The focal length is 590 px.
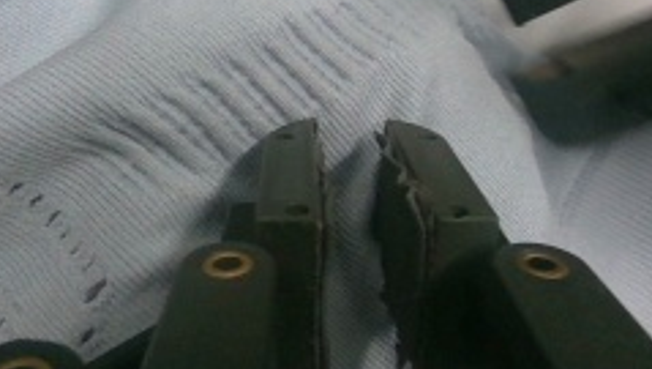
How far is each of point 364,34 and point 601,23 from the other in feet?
0.42

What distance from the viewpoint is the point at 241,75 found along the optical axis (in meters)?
0.11

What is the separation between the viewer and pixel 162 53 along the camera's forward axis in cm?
10.2

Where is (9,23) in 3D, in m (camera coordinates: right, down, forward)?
(-0.064, -0.032, 0.114)

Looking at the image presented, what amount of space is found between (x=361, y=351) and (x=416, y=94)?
5.1cm

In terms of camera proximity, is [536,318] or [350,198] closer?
[536,318]

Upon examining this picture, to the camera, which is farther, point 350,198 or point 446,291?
point 350,198

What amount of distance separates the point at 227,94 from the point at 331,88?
0.064ft

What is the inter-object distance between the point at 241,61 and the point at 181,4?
0.02m

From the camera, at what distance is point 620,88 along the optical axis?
5.22 inches

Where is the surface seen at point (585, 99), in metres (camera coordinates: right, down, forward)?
(0.059, -0.019, 0.138)

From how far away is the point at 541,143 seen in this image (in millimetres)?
143

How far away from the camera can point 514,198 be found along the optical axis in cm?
12.8

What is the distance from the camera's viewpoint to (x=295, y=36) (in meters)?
0.11

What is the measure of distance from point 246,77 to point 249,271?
4.7 cm

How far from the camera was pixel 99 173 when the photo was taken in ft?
0.32

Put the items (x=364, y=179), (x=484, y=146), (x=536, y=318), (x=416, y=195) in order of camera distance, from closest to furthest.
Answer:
(x=536, y=318)
(x=416, y=195)
(x=364, y=179)
(x=484, y=146)

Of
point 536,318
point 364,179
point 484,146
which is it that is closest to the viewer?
point 536,318

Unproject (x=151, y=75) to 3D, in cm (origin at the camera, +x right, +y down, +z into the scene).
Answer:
(-3.0, -1.9, 10.0)

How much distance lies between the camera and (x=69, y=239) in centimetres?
9.5

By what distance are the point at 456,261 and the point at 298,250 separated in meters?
0.02

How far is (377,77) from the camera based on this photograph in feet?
0.38

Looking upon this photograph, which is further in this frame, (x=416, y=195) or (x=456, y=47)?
(x=456, y=47)
